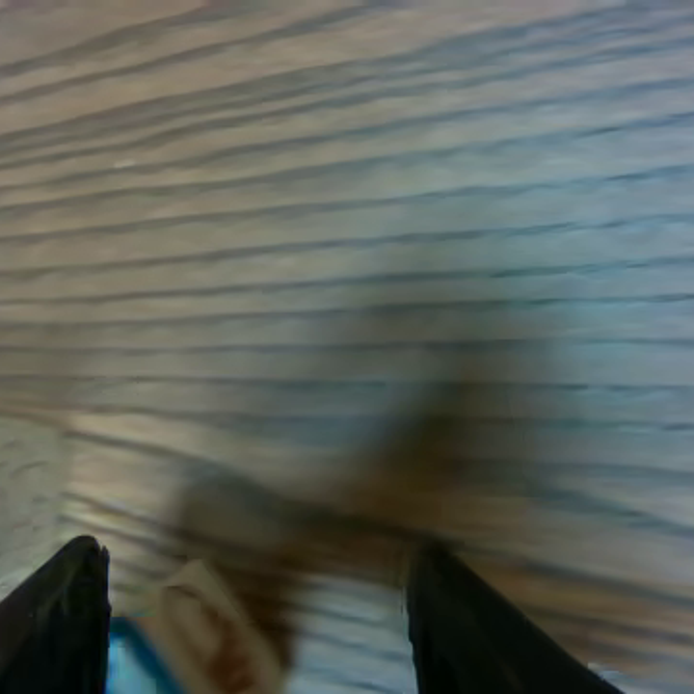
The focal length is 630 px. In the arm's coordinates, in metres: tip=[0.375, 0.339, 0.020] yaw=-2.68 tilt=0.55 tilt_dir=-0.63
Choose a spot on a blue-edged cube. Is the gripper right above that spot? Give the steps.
Blue-edged cube: pixel (193, 637)
Where the gripper would land: (311, 531)
Offset right in the image: about -0.016 m
Offset up in the image: about -0.013 m
Image right, in the arm's axes = (cos(yaw), sin(yaw)) = (cos(-2.68), sin(-2.68)) = (-0.895, -0.445)
Image up, in the arm's axes = (-sin(yaw), cos(yaw)) = (0.445, -0.895)
Move = offset right * image right + offset up * image up = -0.016 * (-0.895, -0.445) + (-0.013) * (0.445, -0.895) = (0.009, 0.019) m
Target = tip + move = (0.375, 0.339) + (0.009, 0.019) = (0.384, 0.358) m
Length of the move = sqrt(0.009^2 + 0.019^2) = 0.021 m
Lined up (within 0.02 m)? 0.021 >= 0.02, so no
